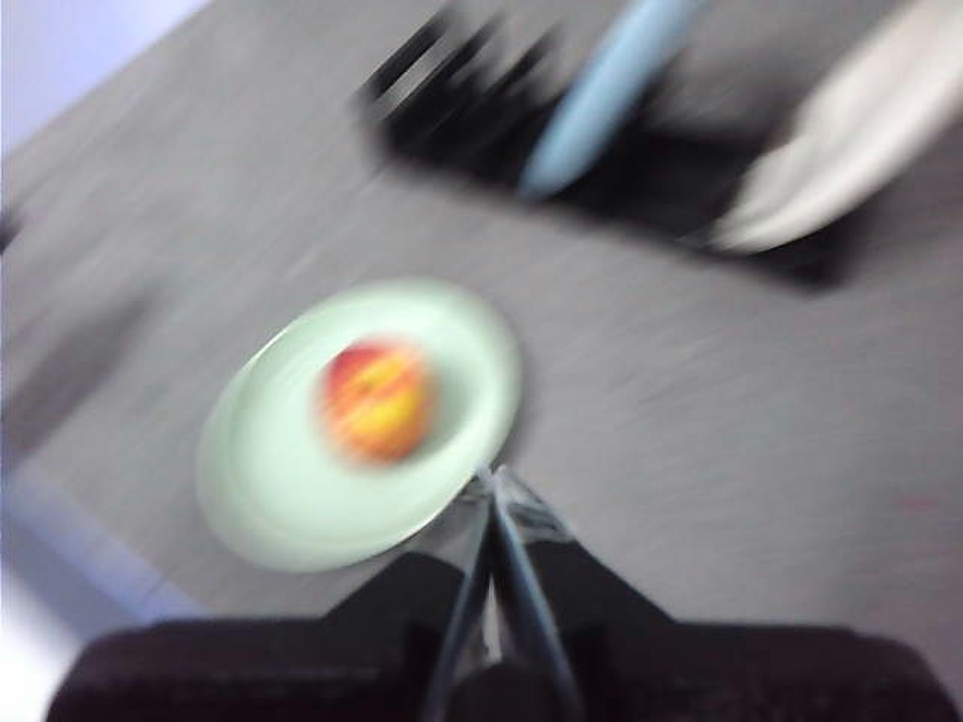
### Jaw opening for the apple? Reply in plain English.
The width across the apple works out to 0.068 m.

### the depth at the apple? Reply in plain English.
Measured from the camera, the apple is 0.398 m away.

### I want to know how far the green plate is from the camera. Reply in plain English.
The green plate lies at roughly 0.435 m from the camera.

